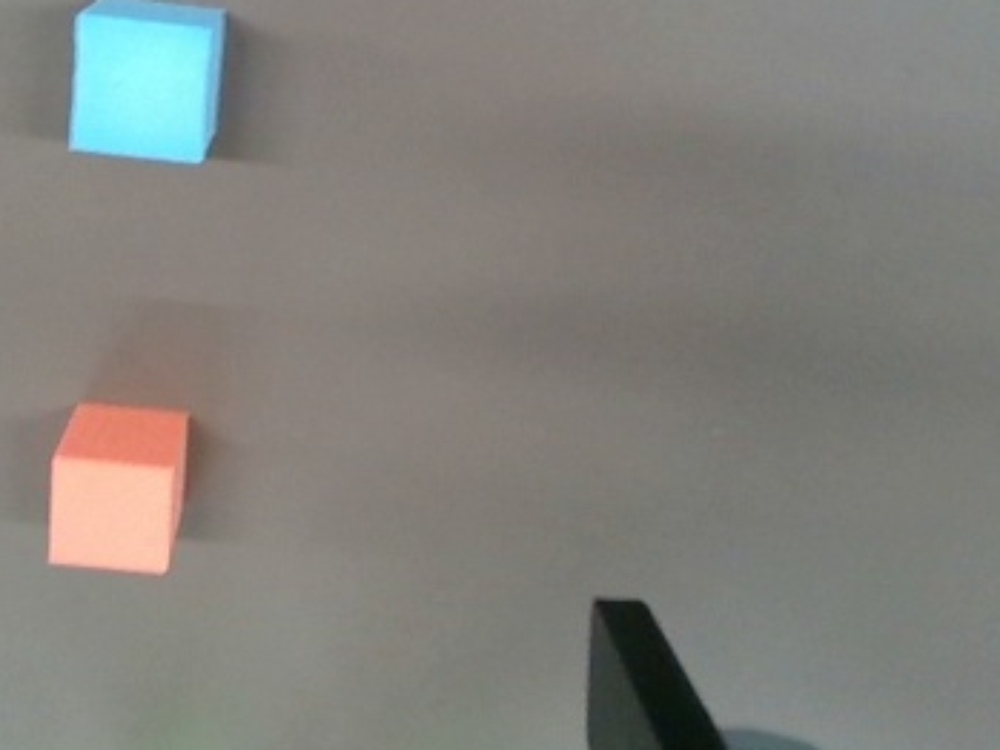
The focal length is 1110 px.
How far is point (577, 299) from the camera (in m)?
0.59
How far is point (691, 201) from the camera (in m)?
0.57
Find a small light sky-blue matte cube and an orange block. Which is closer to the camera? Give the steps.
Small light sky-blue matte cube: pixel (147, 55), depth: about 48.7 cm
Orange block: pixel (121, 459), depth: about 55.8 cm
Comparison: 48.7 < 55.8
Closer to the camera: small light sky-blue matte cube
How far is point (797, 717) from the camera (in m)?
0.68
